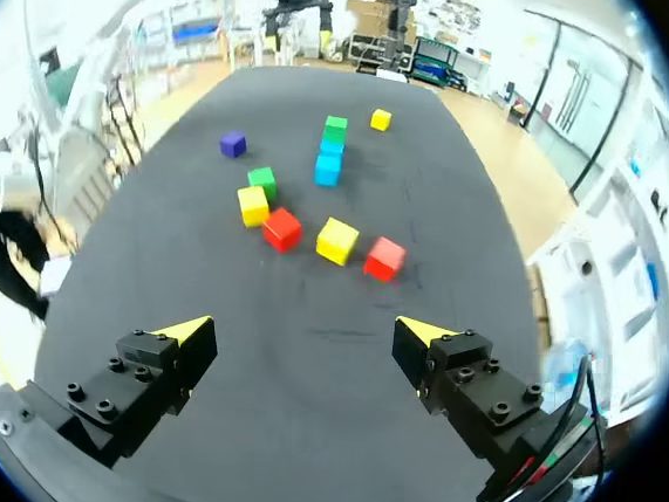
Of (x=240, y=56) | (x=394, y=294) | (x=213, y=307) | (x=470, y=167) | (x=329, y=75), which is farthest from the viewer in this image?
(x=240, y=56)

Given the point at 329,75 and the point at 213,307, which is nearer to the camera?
the point at 213,307

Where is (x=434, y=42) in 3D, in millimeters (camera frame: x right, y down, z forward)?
(1745, -3326, 2705)

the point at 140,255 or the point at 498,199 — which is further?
the point at 498,199

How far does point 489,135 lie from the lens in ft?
7.611

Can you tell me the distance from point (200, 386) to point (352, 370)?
0.142m

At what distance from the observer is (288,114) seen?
0.439m

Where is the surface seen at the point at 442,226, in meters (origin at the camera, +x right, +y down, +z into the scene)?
(0.152, -0.032, 0.324)

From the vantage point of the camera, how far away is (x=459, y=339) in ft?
0.249

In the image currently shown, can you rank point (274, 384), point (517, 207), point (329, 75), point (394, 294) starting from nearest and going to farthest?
1. point (274, 384)
2. point (394, 294)
3. point (329, 75)
4. point (517, 207)

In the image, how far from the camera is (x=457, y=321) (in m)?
0.252

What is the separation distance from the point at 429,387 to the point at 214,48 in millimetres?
4959

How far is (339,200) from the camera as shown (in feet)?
1.054

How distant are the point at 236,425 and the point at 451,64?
4.897 meters

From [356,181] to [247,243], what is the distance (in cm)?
17.8

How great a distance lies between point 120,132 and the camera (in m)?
1.044

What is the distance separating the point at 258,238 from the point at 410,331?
0.220 m

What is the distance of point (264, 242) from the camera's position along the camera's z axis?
271 mm

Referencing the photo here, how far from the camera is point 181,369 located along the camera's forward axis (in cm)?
6.8

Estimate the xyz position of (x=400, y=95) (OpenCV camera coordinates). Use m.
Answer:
(0.197, -0.436, 0.584)

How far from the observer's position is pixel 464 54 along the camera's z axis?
287.6cm

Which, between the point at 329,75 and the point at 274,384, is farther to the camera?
the point at 329,75

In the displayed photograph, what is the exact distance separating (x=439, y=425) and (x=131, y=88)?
4377 millimetres
